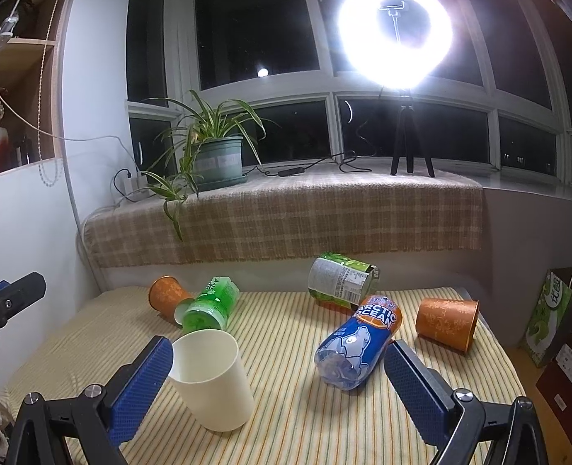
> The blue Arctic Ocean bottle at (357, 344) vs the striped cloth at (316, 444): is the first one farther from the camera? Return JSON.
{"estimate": true}
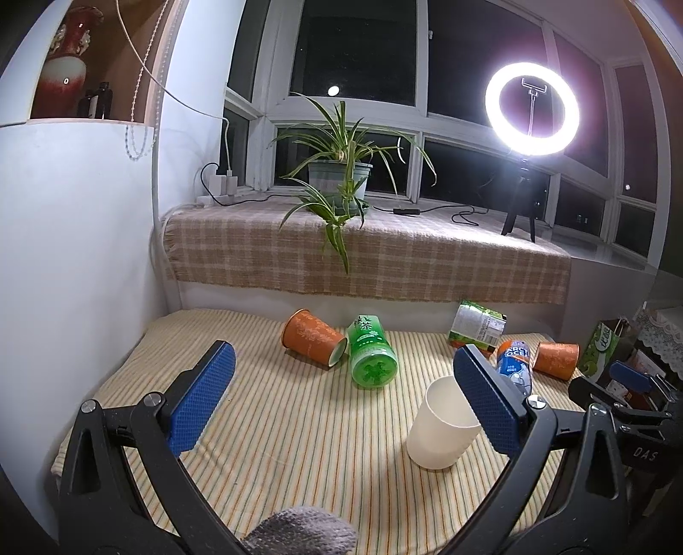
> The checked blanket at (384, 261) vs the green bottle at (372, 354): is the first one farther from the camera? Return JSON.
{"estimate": true}
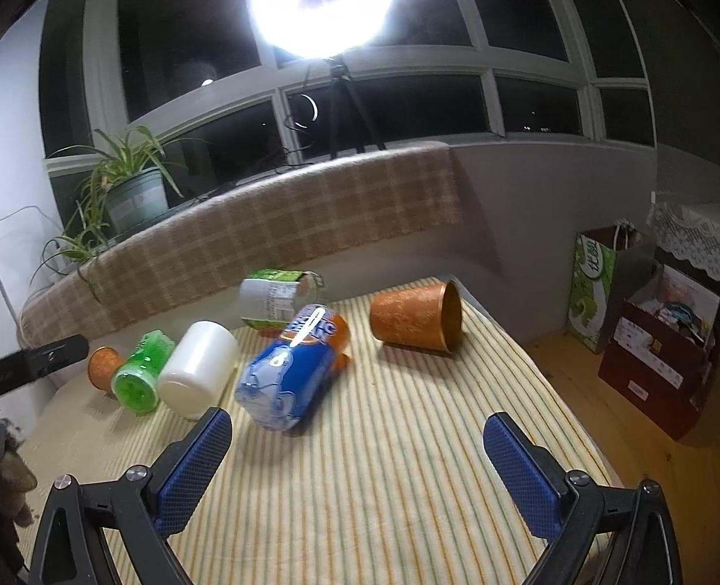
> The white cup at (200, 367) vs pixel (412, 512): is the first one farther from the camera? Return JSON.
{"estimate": true}
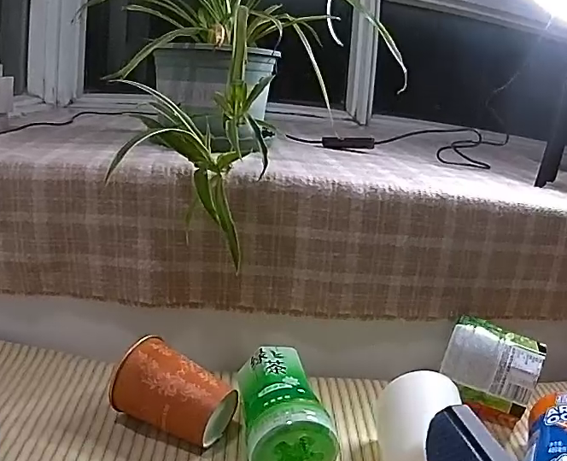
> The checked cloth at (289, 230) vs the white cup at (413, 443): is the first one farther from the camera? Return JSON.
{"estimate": true}
